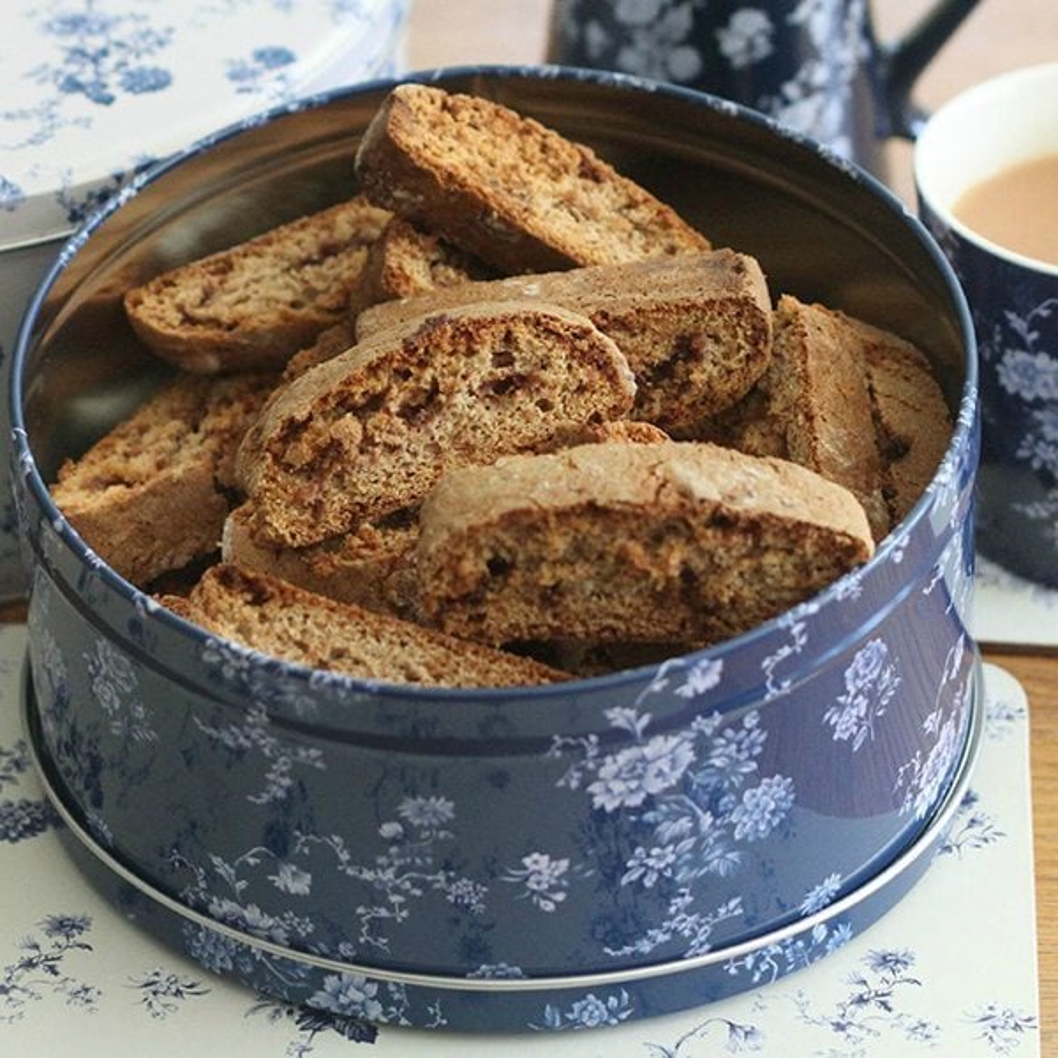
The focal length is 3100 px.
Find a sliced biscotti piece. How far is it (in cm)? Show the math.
Pixel: (632, 543)
Opposite edges: (417, 558), (868, 529)
Apparent size = √((868 − 417)² + (558 − 529)²) = 452 px
Actual size ≈ 8.9 cm
Distance from the camera = focal length × actual size / apparent size = 3100 × 8.9 / 452 = 61.0 cm
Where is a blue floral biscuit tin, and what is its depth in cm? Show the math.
Pixel: (506, 780)
Opposite edges: (34, 674), (965, 632)
Apparent size = √((965 − 34)² + (674 − 632)²) = 932 px
Actual size ≈ 19.1 cm
Distance from the camera = focal length × actual size / apparent size = 3100 × 19.1 / 932 = 63.5 cm
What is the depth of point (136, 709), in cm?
62.8
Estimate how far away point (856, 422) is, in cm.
67.8
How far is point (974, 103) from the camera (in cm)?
78.3
